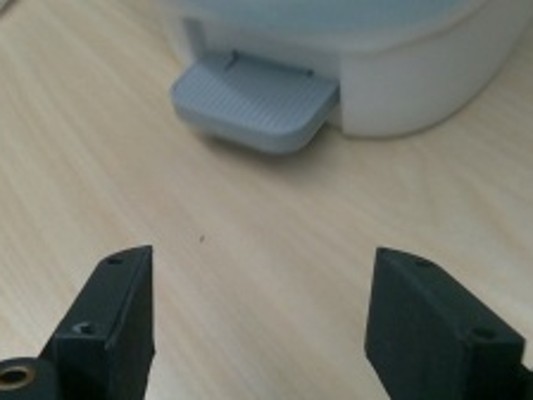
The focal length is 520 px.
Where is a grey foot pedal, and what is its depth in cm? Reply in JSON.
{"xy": [255, 101], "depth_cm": 21.2}
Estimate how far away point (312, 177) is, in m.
0.224
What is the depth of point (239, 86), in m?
0.220
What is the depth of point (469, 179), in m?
0.208
